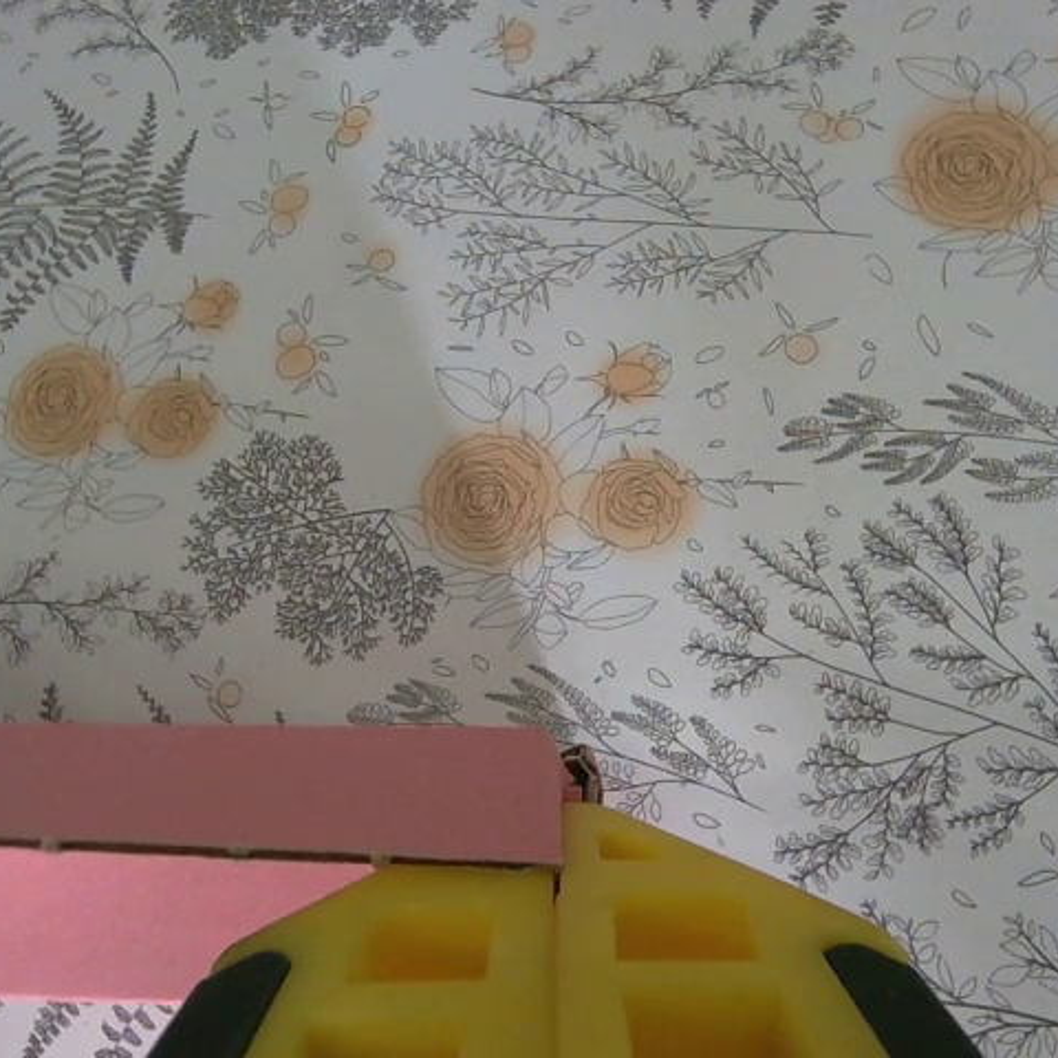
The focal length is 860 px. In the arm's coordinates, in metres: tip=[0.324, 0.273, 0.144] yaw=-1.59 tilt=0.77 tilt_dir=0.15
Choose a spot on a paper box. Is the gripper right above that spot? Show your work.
Paper box: at (69, 860)
Going straight down, the gripper lands at: (635, 832)
Offset right in the picture ~ -0.049 m
Offset up in the picture ~ 0.000 m
Picture right, in the arm's axes = (cos(yaw), sin(yaw)) = (cos(-1.59), sin(-1.59)) = (-0.019, -1.000)
Picture up, in the arm's axes = (-sin(yaw), cos(yaw)) = (1.000, -0.019)
Move = offset right * picture right + offset up * picture up = -0.049 * (-0.019, -1.000) + 0.000 * (1.000, -0.019) = (0.001, 0.049) m
New position = tip + move = (0.324, 0.273) + (0.001, 0.049) = (0.325, 0.322) m
Distance to move = sqrt(0.001**2 + 0.049**2) = 0.049 m
Lined up (within 0.02 m)? 0.049 >= 0.02, so no
